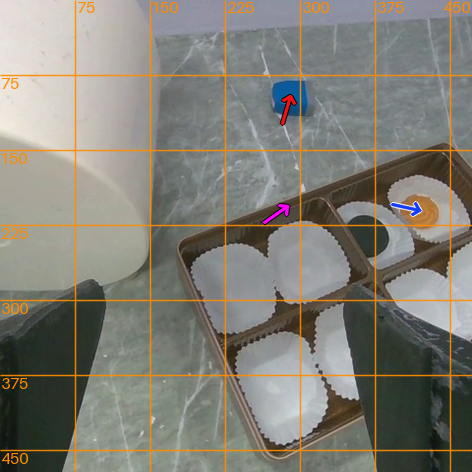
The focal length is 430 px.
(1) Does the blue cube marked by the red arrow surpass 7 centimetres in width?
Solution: no
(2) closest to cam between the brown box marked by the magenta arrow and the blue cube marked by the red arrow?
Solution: brown box
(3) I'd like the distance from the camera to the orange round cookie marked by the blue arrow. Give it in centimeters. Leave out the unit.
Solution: 46.2
